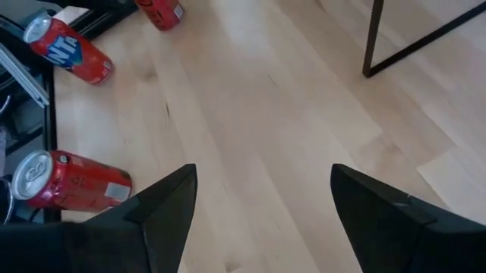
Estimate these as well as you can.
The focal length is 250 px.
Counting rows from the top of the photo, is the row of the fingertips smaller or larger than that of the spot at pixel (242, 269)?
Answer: smaller
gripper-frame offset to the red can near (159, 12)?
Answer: 15.5cm left, 10.7cm up and 37.7cm forward
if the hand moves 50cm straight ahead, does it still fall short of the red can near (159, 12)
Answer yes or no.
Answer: no
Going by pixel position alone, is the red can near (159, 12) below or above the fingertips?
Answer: above
